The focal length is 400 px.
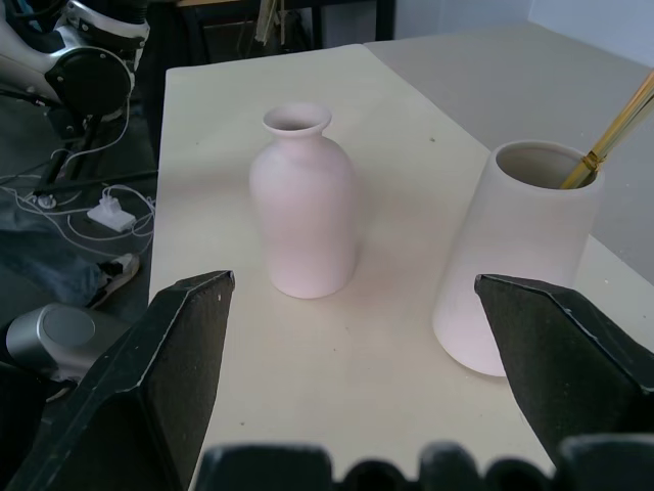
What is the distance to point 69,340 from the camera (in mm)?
426

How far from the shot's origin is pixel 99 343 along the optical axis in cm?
45.6

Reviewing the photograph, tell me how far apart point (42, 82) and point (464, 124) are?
47.4 centimetres

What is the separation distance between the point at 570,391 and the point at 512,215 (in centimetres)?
14.2

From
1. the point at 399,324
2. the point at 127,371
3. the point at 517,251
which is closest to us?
the point at 127,371

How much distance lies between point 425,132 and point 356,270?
270mm

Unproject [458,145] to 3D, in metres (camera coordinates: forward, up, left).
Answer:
(0.501, 0.124, -0.170)

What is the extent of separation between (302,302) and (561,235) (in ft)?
0.64

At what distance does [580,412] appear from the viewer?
67 mm

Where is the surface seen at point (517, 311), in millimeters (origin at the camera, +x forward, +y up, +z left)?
(86, -14, -42)

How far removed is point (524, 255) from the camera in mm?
203

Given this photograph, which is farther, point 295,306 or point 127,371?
point 295,306

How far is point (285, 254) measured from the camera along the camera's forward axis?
285mm

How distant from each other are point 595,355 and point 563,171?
0.592 feet

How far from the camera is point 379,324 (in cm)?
31.0

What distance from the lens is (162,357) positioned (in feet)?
0.20

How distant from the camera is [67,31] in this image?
318mm

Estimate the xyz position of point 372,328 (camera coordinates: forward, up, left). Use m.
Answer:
(0.308, -0.064, -0.038)

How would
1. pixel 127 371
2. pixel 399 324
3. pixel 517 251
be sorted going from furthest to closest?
1. pixel 399 324
2. pixel 517 251
3. pixel 127 371

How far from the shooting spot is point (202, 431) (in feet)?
0.25

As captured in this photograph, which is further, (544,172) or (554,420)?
(544,172)

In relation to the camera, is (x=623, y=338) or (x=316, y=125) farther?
(x=316, y=125)

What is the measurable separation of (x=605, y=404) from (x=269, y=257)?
25.3 centimetres
